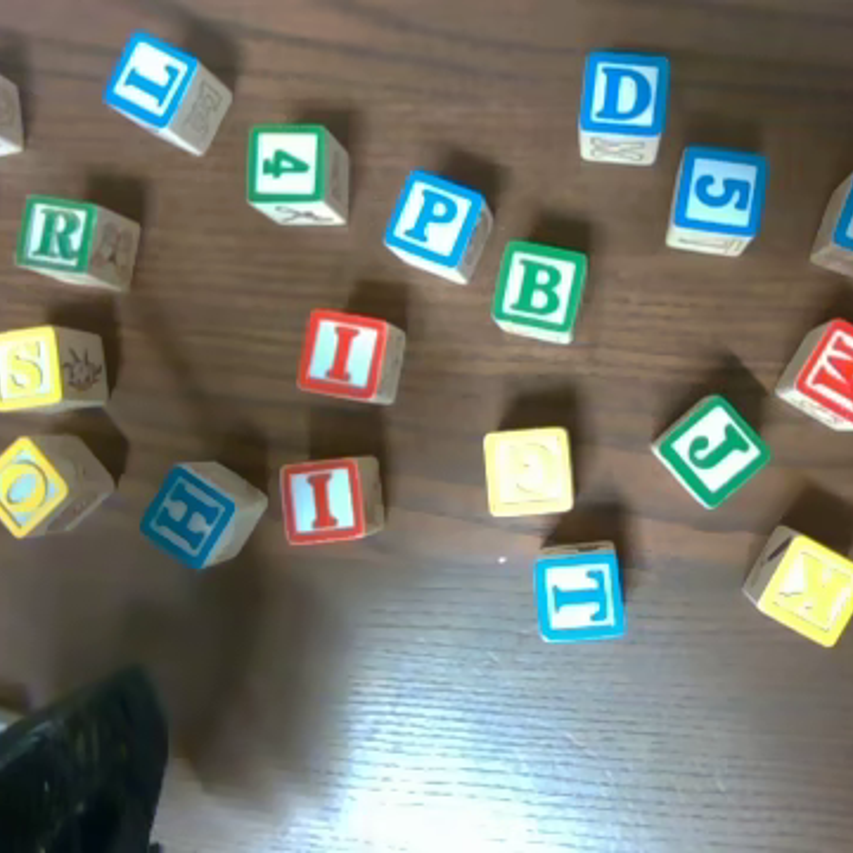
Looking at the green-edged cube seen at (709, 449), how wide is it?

~3.0 cm

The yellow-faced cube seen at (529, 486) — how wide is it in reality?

~3.0 cm

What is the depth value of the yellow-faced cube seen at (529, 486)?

~27.8 cm

